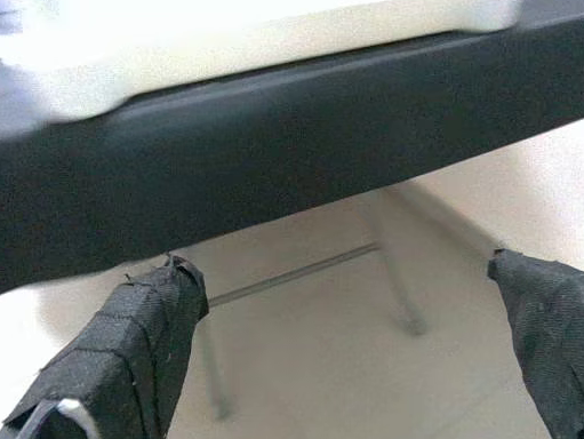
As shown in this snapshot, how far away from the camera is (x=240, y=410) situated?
0.846 metres

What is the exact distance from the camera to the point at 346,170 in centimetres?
32.1

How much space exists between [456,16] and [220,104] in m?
0.188

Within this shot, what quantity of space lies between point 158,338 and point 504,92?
1.132ft

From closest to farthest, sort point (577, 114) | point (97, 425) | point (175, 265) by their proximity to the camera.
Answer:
point (97, 425)
point (175, 265)
point (577, 114)

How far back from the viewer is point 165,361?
0.081 metres

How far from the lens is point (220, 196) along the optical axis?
296 mm

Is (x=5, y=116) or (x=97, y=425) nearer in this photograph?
(x=97, y=425)

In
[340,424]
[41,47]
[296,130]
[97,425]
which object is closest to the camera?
[97,425]

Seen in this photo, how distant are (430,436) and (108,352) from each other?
34.86 inches

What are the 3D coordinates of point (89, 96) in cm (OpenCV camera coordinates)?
(-10.9, -6.6, 25.6)

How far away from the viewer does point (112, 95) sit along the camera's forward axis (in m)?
0.264

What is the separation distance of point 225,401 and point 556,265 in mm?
857

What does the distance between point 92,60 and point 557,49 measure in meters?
0.332

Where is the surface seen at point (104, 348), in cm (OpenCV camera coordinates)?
(-2.7, 1.9, 6.8)

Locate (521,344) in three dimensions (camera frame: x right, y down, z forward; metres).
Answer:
(0.045, 0.024, 0.087)

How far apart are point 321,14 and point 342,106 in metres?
0.059

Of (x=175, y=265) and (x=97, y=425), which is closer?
(x=97, y=425)

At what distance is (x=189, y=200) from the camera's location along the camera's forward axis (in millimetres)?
290

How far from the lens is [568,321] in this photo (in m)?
0.073

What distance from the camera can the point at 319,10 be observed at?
294 mm

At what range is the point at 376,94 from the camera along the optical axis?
30.7 centimetres

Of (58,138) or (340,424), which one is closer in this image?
(58,138)
